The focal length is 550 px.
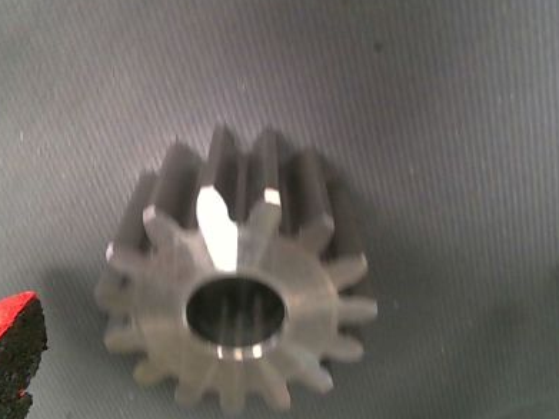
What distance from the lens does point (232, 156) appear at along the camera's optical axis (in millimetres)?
92

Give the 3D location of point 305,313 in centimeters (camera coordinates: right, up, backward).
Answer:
(0.4, -1.6, -8.5)

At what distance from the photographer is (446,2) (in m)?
0.087

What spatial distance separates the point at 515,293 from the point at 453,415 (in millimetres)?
36

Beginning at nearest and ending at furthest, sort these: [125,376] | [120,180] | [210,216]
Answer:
1. [210,216]
2. [120,180]
3. [125,376]

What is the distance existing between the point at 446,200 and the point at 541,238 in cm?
2.2

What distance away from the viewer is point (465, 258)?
111 mm

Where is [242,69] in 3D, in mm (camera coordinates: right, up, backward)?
(-6, 23, -91)

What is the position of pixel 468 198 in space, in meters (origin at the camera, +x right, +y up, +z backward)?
(0.035, 0.002, -0.104)

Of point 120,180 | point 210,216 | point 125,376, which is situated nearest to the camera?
point 210,216

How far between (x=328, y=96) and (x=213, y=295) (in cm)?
3.8

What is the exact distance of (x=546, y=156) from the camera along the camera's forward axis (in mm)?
101

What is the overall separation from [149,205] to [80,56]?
3.0 cm

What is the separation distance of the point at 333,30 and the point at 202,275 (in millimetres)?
44

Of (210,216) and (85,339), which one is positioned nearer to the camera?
(210,216)

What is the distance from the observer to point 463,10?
8.8 centimetres

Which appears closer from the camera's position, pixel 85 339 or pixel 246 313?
pixel 246 313

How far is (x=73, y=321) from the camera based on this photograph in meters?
0.114

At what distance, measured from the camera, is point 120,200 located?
102mm

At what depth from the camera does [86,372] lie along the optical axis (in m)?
0.121

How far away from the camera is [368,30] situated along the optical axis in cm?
8.9

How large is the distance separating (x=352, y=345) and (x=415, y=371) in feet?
0.139

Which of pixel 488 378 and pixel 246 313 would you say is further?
pixel 488 378
